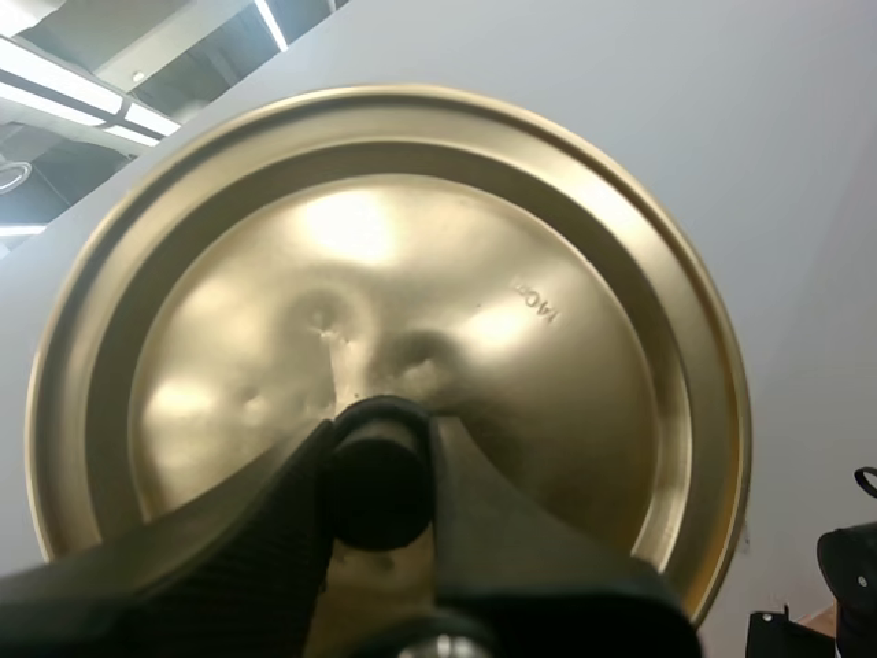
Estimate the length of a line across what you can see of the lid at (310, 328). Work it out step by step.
Real span ≈ 17.2 cm
Endpoints: (58, 303), (742, 372)
Apparent span = √((742 - 58)² + (372 - 303)²) = 687 px
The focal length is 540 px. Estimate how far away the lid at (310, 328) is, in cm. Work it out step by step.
Depth = focal length · real span / apparent span = 540 · 17.2 / 687 = 13.5 cm
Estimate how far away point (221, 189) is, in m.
0.133
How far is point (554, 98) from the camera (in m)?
0.445
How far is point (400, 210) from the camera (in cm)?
14.0
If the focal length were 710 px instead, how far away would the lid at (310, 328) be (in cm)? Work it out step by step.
Depth = focal length · real span / apparent span = 710 · 17.2 / 687 = 17.8 cm
